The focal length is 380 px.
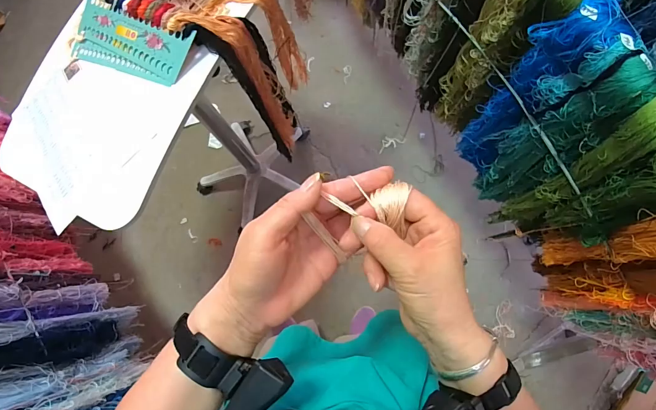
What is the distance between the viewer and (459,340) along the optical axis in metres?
0.258

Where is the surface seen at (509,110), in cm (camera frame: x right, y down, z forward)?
(33.7, -19.1, 64.8)

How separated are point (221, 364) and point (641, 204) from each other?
22.33 inches

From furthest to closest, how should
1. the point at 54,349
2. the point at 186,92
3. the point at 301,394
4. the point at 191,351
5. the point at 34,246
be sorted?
the point at 34,246, the point at 54,349, the point at 186,92, the point at 301,394, the point at 191,351

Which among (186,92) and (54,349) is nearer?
(186,92)

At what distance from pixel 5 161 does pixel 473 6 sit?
2.714ft

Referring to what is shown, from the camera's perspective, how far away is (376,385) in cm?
35.2

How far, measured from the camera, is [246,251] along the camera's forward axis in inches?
10.36

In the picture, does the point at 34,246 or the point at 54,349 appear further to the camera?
the point at 34,246

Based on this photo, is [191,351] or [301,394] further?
[301,394]

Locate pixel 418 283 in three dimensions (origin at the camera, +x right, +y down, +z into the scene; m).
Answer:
(0.064, 0.053, 0.257)

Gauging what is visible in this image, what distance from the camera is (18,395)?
0.429 metres

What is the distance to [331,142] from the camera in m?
1.433

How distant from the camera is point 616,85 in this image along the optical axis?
0.377 m

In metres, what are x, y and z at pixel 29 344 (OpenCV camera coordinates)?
(-0.580, 0.240, 0.532)

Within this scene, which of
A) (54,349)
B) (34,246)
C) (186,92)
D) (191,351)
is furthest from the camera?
(34,246)

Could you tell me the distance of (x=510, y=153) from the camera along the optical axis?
2.388 feet

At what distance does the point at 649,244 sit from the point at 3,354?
106.2 centimetres

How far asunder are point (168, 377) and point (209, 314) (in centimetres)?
6.4

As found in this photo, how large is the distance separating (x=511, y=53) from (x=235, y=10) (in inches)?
17.15

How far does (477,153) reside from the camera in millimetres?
846

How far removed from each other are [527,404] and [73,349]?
825 mm

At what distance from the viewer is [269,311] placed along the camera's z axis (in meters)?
0.285
